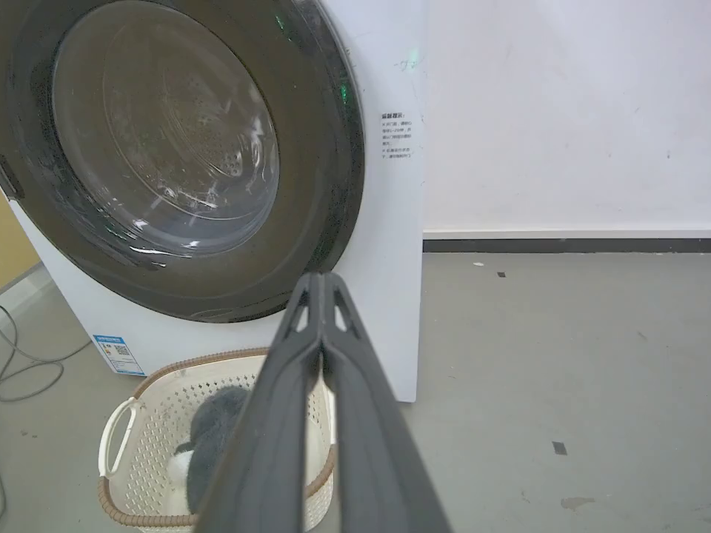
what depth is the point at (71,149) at 0.443 m
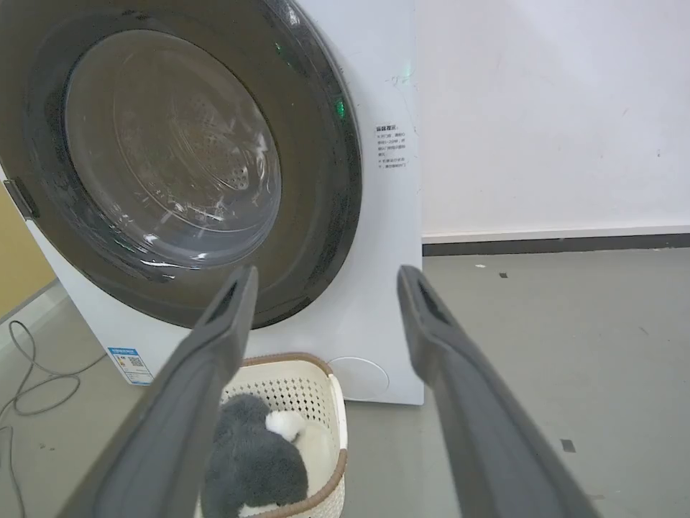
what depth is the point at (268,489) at 0.437 m
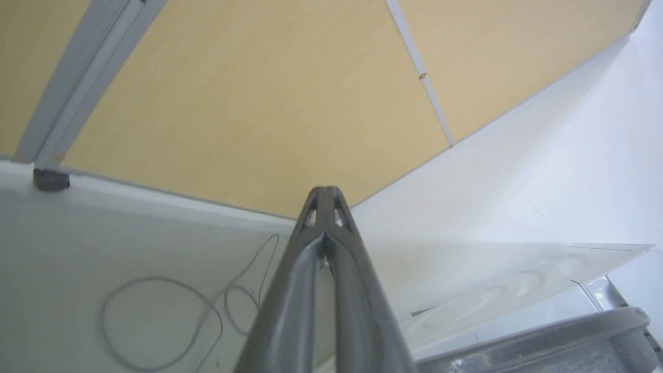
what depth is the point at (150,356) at 0.514 m
